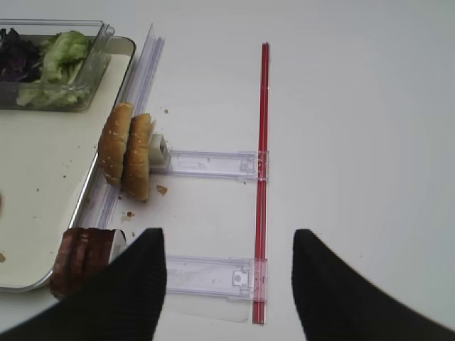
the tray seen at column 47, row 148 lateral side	left
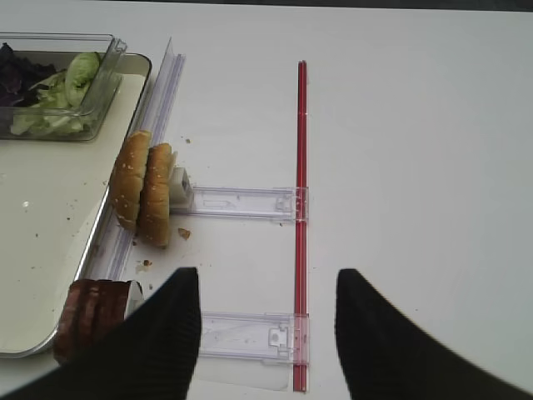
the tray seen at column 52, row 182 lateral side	left
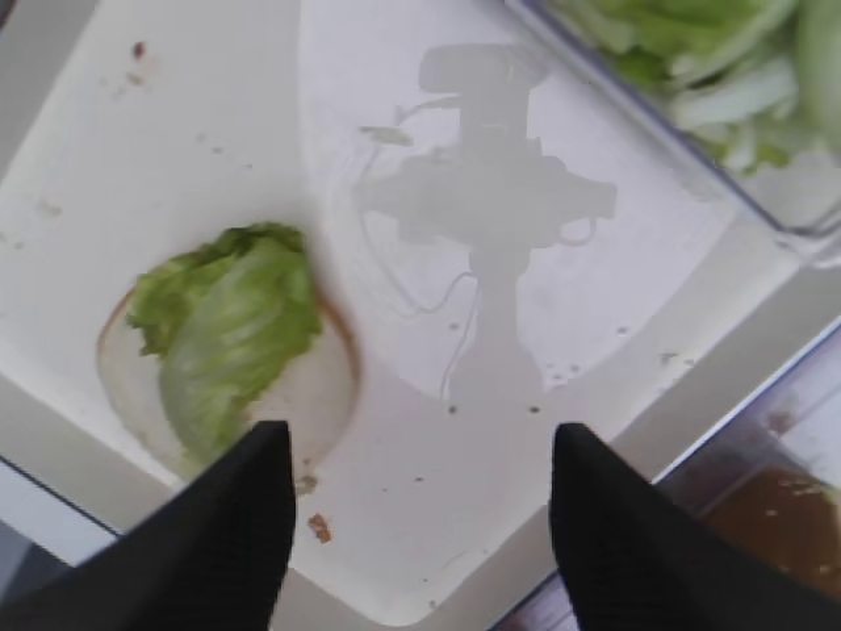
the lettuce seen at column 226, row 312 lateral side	left
